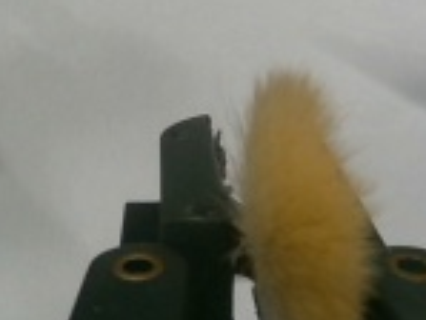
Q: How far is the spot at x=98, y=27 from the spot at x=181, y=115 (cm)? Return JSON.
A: {"result_cm": 9.6}
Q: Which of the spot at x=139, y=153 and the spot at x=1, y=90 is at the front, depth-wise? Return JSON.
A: {"result": "spot at x=139, y=153"}
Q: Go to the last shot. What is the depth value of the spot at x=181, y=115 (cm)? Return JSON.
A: {"result_cm": 30.6}
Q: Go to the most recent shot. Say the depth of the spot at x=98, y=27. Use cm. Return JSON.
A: {"result_cm": 36.3}
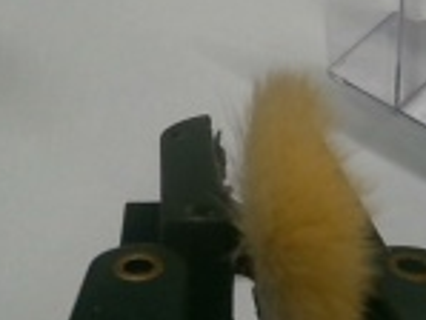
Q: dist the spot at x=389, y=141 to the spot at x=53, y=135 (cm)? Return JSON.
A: {"result_cm": 16.5}
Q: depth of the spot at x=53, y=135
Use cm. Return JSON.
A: {"result_cm": 31.6}
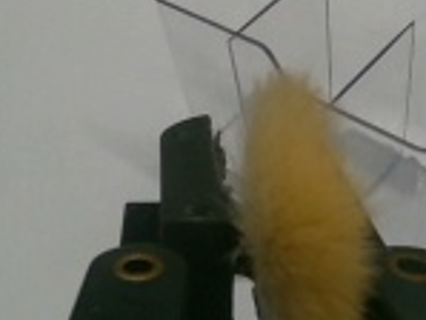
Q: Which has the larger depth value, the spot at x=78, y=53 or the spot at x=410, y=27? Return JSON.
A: {"result": "spot at x=78, y=53"}
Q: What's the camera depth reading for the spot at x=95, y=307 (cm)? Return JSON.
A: {"result_cm": 6.9}
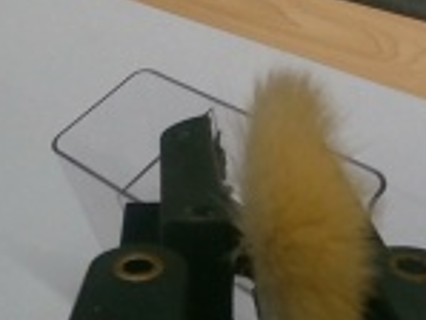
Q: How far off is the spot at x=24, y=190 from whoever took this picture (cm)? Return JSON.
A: {"result_cm": 38.7}
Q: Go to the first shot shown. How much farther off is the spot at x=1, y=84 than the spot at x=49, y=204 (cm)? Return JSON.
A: {"result_cm": 6.1}
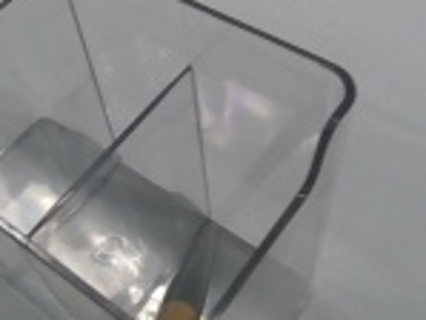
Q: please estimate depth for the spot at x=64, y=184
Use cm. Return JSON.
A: {"result_cm": 22.5}
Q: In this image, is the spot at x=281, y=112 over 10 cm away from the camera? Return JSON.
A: {"result": true}
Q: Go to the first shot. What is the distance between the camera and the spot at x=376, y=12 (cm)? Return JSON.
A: {"result_cm": 31.6}
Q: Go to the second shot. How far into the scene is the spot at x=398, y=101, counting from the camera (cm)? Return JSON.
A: {"result_cm": 27.6}
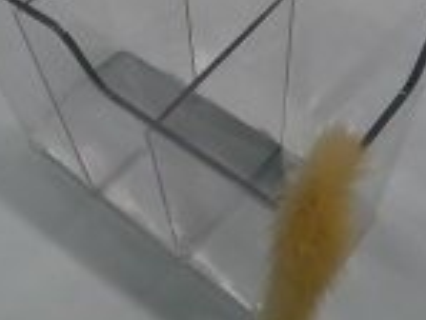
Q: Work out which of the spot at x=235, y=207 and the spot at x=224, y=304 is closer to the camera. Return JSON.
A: {"result": "spot at x=235, y=207"}
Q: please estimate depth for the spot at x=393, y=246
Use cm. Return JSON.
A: {"result_cm": 21.4}
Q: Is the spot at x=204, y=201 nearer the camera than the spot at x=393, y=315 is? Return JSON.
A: {"result": true}
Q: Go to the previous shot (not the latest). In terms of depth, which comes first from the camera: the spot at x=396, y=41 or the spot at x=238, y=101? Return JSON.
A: {"result": "spot at x=238, y=101"}
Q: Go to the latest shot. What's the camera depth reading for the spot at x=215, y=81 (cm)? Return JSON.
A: {"result_cm": 15.9}
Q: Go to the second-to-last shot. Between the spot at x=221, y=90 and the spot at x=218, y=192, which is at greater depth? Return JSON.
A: {"result": "spot at x=218, y=192"}
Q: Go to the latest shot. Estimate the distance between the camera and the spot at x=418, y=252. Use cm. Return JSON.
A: {"result_cm": 21.2}
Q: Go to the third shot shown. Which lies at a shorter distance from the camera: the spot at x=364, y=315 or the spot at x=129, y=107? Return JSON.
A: {"result": "spot at x=364, y=315"}
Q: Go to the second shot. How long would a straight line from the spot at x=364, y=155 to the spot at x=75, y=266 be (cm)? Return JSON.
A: {"result_cm": 13.4}
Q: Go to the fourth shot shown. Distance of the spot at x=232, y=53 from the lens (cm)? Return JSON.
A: {"result_cm": 45.2}
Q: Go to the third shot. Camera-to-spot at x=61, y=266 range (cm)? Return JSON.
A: {"result_cm": 29.6}
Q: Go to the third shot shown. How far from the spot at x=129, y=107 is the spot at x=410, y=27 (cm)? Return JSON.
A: {"result_cm": 17.1}
